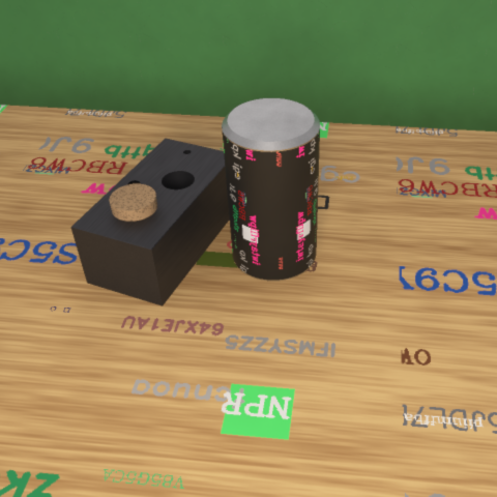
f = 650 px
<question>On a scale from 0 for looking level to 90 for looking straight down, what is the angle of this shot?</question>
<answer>41 degrees</answer>
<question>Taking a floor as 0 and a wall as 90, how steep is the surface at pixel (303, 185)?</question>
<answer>90 degrees</answer>
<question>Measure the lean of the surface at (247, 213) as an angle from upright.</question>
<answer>0 degrees</answer>
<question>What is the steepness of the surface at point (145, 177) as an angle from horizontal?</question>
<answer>1 degree</answer>
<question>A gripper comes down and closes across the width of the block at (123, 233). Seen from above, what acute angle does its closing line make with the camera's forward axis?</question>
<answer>65 degrees</answer>
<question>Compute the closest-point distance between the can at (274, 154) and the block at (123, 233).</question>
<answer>2.0 cm</answer>
